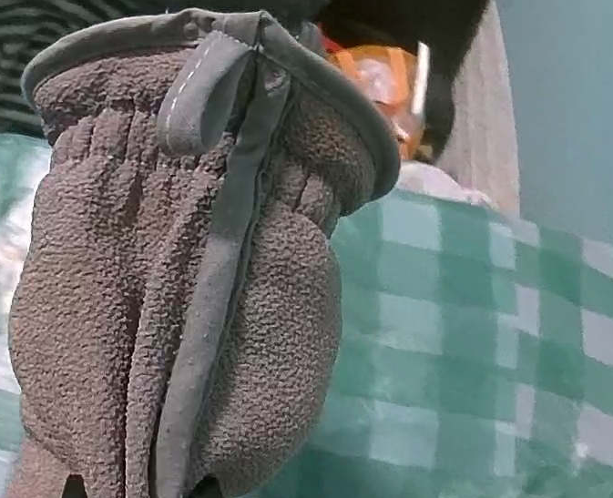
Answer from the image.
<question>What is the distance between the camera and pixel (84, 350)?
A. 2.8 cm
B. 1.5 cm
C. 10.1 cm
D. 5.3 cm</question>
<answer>C.</answer>
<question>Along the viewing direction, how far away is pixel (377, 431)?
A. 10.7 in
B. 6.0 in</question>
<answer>A.</answer>
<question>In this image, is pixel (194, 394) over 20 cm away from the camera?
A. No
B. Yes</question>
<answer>A.</answer>
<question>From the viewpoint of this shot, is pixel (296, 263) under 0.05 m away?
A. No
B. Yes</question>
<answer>A.</answer>
